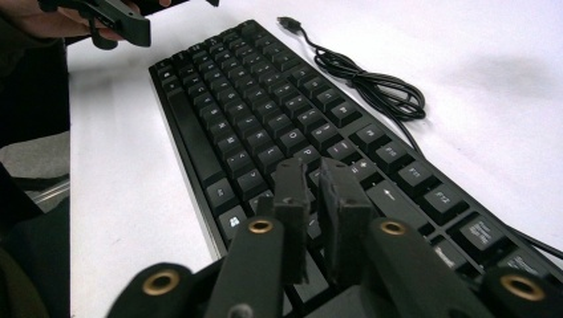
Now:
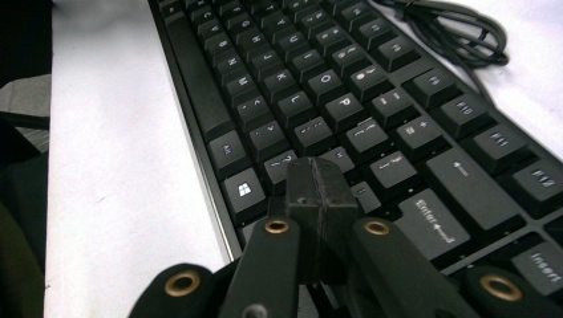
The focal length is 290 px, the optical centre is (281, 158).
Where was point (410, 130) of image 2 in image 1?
[355, 169]
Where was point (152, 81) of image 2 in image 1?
[156, 142]
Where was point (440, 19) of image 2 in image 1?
[378, 86]
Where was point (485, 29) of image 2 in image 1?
[409, 93]
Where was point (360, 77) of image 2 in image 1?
[318, 133]
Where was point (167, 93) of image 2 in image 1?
[170, 151]
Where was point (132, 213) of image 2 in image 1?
[143, 250]
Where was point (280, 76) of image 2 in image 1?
[259, 134]
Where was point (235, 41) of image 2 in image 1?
[224, 109]
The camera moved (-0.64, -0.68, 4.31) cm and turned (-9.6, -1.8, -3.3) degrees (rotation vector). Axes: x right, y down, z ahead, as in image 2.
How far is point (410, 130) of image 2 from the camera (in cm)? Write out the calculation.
Match in image 1: (355, 169)
Lens distortion: small
With the camera's turn undone = (355, 169) rotated by (9.6, 1.8, 3.3) degrees = (366, 125)
Parallax in x = 366 - 410 = -44 px
Pixels from centre = 366 - 281 = 85 px
Depth = (focal length × move right - pixels from centre × move ahead) / parallax = (290 × (-0.64) - 85 × 4.31) / (-44) = (-185.6 - 366.35) / (-44) = -551.95 / (-44) = 12.5 cm
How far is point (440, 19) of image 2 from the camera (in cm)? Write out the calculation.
Match in image 1: (378, 86)
Lens distortion: small
With the camera's turn undone = (378, 86) rotated by (9.6, 1.8, 3.3) degrees = (400, 37)
Parallax in x = 400 - 440 = -40 px
Pixels from centre = 400 - 281 = 119 px
Depth = (focal length × move right - pixels from centre × move ahead) / parallax = (290 × (-0.64) - 119 × 4.31) / (-40) = (-185.6 - 512.89) / (-40) = -698.49 / (-40) = 17.5 cm
